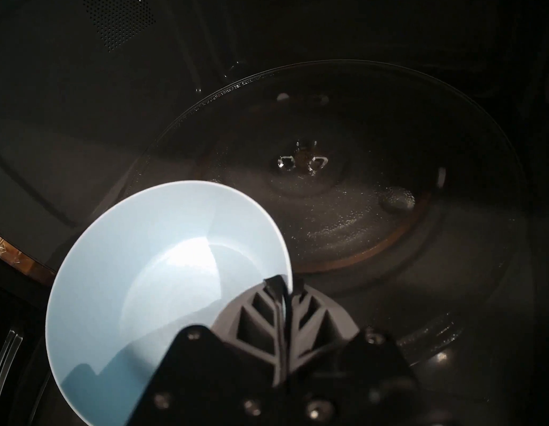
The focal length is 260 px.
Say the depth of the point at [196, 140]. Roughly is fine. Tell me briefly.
The z-distance from the camera to the point at [196, 140] is 27 cm.
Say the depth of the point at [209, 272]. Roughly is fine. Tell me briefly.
The z-distance from the camera to the point at [209, 272] is 15 cm.
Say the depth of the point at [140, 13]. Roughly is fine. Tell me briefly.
The z-distance from the camera to the point at [140, 13] is 23 cm.
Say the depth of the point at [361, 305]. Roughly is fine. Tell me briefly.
The z-distance from the camera to the point at [361, 305] is 14 cm.
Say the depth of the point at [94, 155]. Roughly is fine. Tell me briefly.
The z-distance from the camera to the point at [94, 155] is 23 cm.
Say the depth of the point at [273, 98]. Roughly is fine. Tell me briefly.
The z-distance from the camera to the point at [273, 98] is 29 cm.
